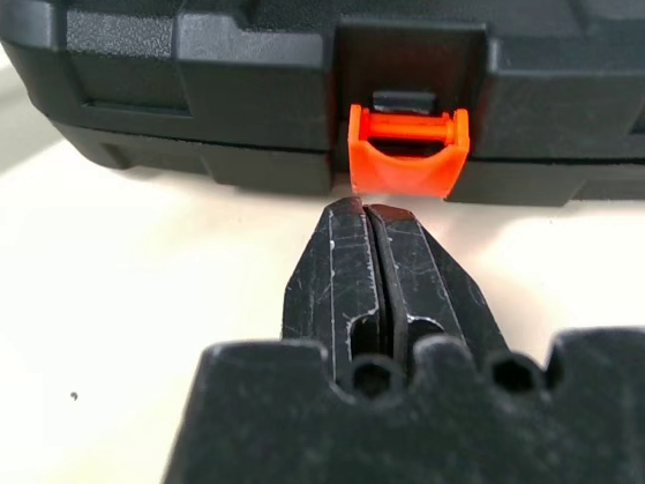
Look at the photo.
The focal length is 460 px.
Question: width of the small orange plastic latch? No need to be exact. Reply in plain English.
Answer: Approximately 3 cm.

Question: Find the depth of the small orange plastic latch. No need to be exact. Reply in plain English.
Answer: Maybe 11 cm.

